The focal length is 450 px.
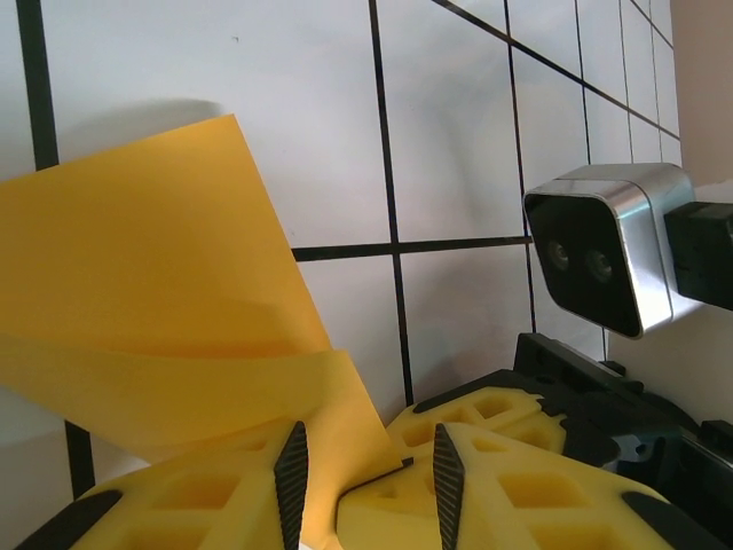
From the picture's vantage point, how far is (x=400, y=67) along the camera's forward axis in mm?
164

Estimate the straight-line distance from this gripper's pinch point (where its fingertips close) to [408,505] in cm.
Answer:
2.8

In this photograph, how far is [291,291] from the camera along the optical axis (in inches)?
4.70

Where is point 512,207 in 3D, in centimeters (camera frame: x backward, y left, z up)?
(-21.8, -7.1, 3.4)

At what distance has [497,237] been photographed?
0.207 meters

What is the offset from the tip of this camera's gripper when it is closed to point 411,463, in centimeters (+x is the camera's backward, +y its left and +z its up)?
(-3.0, -1.2, -1.7)

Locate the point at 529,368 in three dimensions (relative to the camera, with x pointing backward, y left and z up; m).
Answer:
(-0.168, -0.062, -0.034)

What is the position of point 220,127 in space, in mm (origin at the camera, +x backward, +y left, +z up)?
(-107, 34, 36)

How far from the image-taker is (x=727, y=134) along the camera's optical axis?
0.525 metres

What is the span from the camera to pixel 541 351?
0.163 metres

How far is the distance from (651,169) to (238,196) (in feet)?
0.336

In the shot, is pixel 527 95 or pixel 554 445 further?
pixel 527 95

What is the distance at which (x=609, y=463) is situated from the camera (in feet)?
0.347

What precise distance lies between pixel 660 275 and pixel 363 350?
84 millimetres

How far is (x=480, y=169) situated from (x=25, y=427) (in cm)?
18.0

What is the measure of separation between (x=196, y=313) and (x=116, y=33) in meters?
0.063

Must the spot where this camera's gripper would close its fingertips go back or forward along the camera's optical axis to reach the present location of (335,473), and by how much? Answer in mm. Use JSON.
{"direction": "forward", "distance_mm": 23}

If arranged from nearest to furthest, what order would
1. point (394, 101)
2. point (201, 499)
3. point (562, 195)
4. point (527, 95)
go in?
point (201, 499), point (562, 195), point (394, 101), point (527, 95)

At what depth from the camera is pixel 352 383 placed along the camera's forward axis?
108mm

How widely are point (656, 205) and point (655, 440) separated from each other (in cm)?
5.8

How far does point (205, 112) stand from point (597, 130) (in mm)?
287

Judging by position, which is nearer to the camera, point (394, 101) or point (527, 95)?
point (394, 101)

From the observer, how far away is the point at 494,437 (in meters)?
0.081

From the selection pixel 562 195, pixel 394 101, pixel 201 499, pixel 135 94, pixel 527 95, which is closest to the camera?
pixel 201 499

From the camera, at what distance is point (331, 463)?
115mm

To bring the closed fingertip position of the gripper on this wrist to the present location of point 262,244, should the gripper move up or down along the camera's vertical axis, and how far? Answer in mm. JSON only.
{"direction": "up", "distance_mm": 42}

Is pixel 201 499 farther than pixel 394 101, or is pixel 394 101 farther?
pixel 394 101
